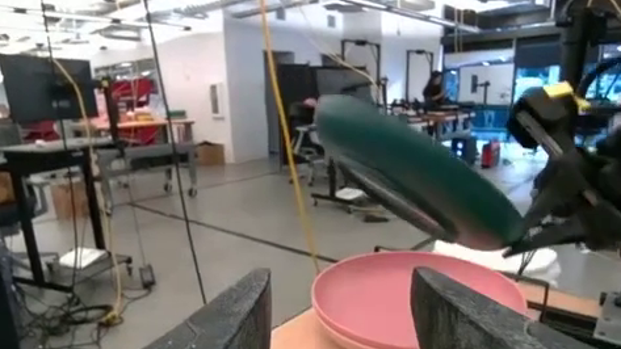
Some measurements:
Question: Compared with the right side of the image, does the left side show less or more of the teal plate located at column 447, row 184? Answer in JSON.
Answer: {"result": "less"}

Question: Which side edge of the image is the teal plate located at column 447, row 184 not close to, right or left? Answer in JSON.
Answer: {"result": "left"}

